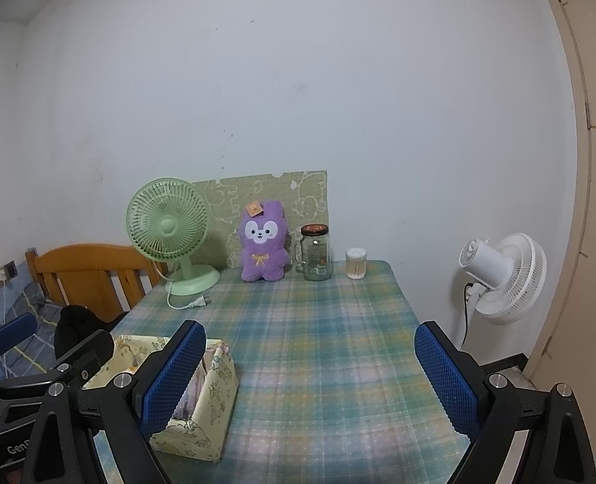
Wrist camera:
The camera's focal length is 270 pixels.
[INFO] dist pixel column 207, row 467 to pixel column 398, row 178 (mm): 801
[INFO] depth of pixel column 116, row 252 (mm): 822
[INFO] pixel of the box: column 207, row 407
